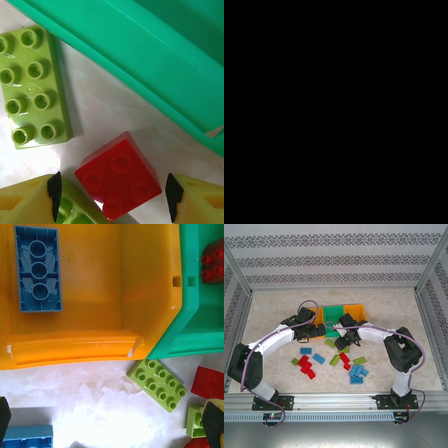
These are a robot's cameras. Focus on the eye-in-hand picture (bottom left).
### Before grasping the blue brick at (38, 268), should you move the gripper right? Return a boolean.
false

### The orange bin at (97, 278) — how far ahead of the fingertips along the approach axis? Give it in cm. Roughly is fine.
12

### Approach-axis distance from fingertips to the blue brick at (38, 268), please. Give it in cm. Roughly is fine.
9

